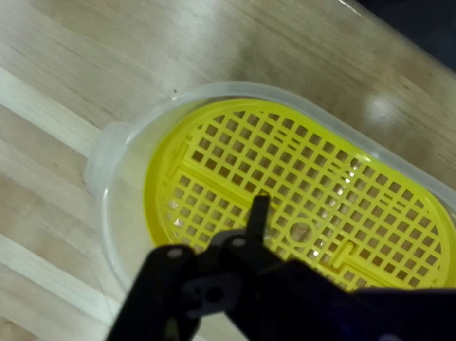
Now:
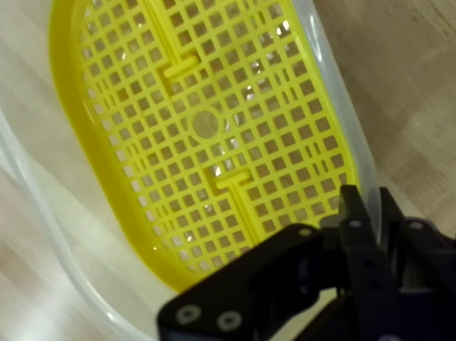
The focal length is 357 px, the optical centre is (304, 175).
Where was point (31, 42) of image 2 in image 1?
[73, 197]
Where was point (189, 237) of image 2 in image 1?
hidden
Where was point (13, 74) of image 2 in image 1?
[63, 225]
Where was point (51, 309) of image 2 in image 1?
out of view
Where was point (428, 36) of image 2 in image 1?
[397, 129]
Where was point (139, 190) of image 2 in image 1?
hidden
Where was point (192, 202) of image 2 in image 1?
hidden
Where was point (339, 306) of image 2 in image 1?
on the gripper
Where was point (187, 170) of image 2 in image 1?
hidden
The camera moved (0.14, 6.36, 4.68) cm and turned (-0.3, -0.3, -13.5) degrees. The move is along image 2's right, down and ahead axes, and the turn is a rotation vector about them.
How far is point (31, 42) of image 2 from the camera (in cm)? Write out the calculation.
In image 1: (73, 197)
Lens distortion: small
Without the rotation = (73, 197) rotated by (0.3, 0.3, 13.5) degrees = (77, 141)
Parallax in y = 141 − 42 = 99 px
Pixels from centre = 141 − 175 = -34 px
Depth = (focal length × move down − pixels from centre × move ahead) / parallax = (357 × 6.36 − (-34) × 4.68) / 99 = (2270.52 − (-159.12)) / 99 = 2429.64 / 99 = 24.5 cm
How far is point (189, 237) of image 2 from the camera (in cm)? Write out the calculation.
In image 1: hidden, so can't triangulate
Depth by eye ≈ 23.2 cm
